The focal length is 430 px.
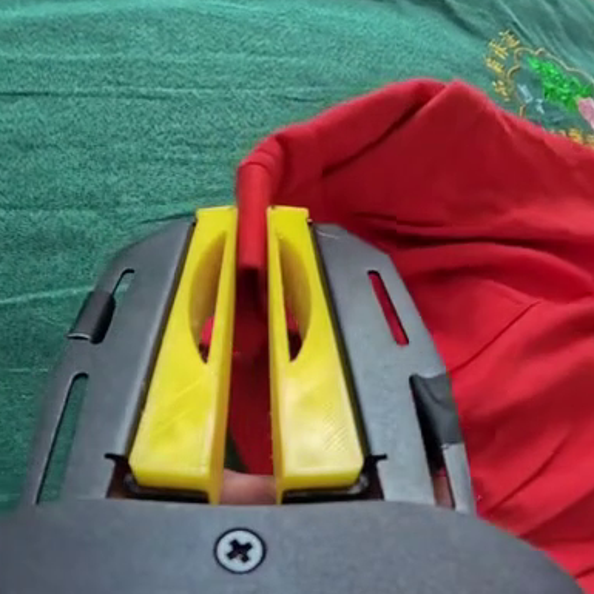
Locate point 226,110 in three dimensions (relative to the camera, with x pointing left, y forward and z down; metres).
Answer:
(0.050, 0.286, -0.132)

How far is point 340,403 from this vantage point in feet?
0.256

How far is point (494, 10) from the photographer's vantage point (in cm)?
46.1

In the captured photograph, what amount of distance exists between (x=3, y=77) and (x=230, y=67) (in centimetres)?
17.3

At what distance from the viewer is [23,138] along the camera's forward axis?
0.234 m

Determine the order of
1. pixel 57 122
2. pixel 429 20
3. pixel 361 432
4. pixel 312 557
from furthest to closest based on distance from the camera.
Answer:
1. pixel 429 20
2. pixel 57 122
3. pixel 361 432
4. pixel 312 557

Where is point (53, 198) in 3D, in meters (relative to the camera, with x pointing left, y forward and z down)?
(0.148, 0.232, -0.056)

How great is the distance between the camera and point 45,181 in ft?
0.763

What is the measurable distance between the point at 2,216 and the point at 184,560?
0.246 metres

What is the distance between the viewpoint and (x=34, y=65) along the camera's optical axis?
24.7cm

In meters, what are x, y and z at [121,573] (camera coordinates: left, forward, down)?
(0.021, 0.048, 0.037)

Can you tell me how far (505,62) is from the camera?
17.22 inches

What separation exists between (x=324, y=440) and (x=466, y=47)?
1.626ft

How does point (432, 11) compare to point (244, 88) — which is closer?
point (244, 88)

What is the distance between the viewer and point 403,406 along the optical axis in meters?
0.078

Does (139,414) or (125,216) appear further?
(125,216)

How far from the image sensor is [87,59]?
0.859 ft

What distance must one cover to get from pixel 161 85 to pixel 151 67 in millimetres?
19

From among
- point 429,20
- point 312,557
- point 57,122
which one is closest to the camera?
point 312,557

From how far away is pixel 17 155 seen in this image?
0.230m

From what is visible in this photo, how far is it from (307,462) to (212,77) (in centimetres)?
29.6

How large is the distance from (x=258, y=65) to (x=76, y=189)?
0.173 m

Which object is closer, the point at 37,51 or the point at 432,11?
the point at 37,51
